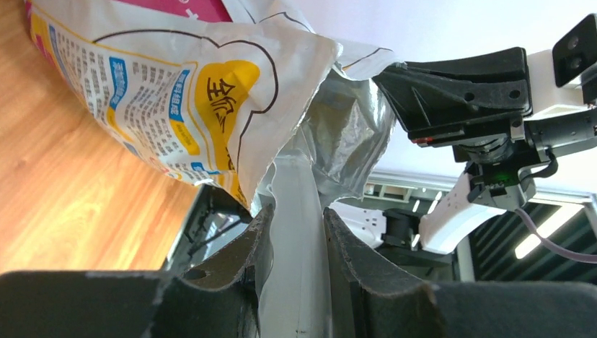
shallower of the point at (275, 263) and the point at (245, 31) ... The point at (275, 263)
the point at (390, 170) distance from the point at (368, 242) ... 81.0 cm
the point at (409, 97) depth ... 25.9 cm
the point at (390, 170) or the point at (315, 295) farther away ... The point at (390, 170)
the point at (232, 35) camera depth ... 17.7 cm
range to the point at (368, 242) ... 9.7 cm
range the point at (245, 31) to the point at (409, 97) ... 14.9 cm
